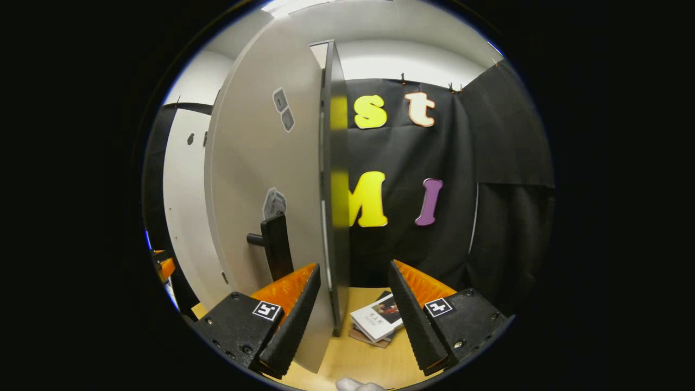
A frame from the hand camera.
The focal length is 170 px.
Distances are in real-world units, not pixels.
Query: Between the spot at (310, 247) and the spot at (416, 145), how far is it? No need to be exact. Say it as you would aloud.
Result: Eighty-two centimetres
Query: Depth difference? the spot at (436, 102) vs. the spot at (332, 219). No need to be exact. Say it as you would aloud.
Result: Thirty-seven centimetres
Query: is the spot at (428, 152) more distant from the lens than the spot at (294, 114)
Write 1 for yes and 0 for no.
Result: 1
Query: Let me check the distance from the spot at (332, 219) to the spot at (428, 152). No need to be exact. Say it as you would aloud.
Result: Seventy-seven centimetres
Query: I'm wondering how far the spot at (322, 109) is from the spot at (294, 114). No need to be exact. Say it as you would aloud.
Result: Twelve centimetres
